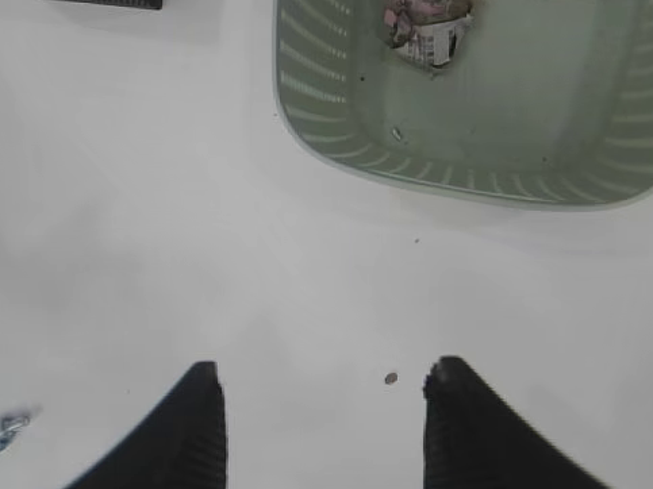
What is the true 3D distance from pixel (407, 257) to pixel (440, 242)? A rough figure will do.
Close to 2 cm.
Tell me how far it is between pixel (261, 193) and pixel (116, 405). A rough figure will do.
Roughly 14 cm.
What's the depth to pixel (112, 45)? A rough figure will do.
It's roughly 35 cm from the lens.
i need the depth for pixel (116, 405)
A rough figure will do.
It's about 36 cm away.
What's the distance between pixel (327, 223) and pixel (112, 45)? A rough figure will do.
About 15 cm apart.
For this image, determine the depth of pixel (327, 223). A rough figure will do.
34 cm or so.
Depth reading at pixel (261, 193)? A rough figure will do.
I'd say 34 cm.
